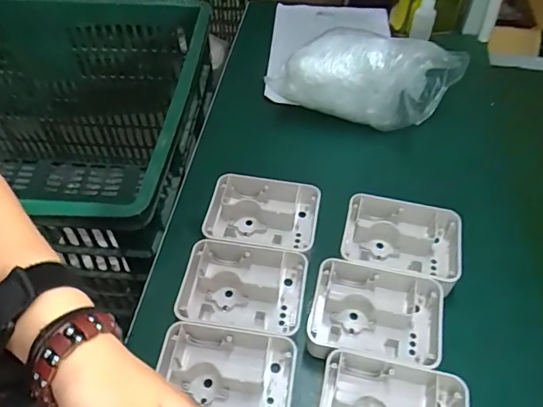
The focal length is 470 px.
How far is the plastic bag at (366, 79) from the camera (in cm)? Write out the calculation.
Opposite edges: (265, 79), (468, 55)
Physical size ≈ 28.2 cm
Size in pixels = √((468 − 265)² + (79 − 55)²) = 204 px
Distance = focal length × physical size / size in pixels = 470 × 28.2 / 204 = 65.0 cm
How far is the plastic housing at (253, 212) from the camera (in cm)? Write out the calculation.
Opposite edges: (209, 204), (317, 220)
Physical size ≈ 13.1 cm
Size in pixels = √((317 − 209)² + (220 − 204)²) = 109 px
Distance = focal length × physical size / size in pixels = 470 × 13.1 / 109 = 56.5 cm
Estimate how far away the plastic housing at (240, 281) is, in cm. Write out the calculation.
Opposite edges: (182, 279), (303, 297)
Physical size ≈ 13.1 cm
Size in pixels = √((303 − 182)² + (297 − 279)²) = 122 px
Distance = focal length × physical size / size in pixels = 470 × 13.1 / 122 = 50.5 cm
